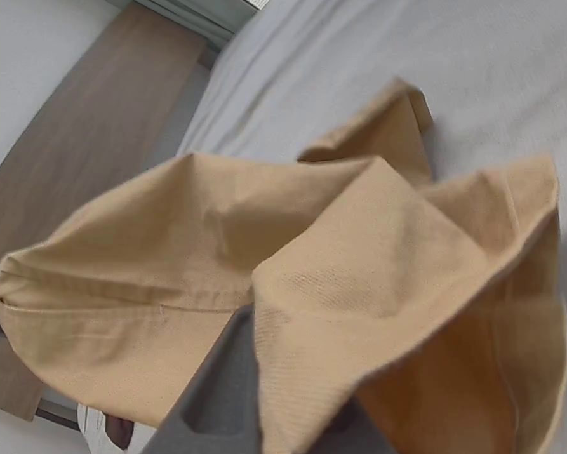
is the camera less than 10 cm away from the spot at (x=117, y=369)
no
How far back from the lens is the spot at (x=432, y=148)? [centimeters] Number only.
23.1
From where this photo was taken, how far away is the spot at (x=9, y=301)? [centimeters] Number only.
22.9
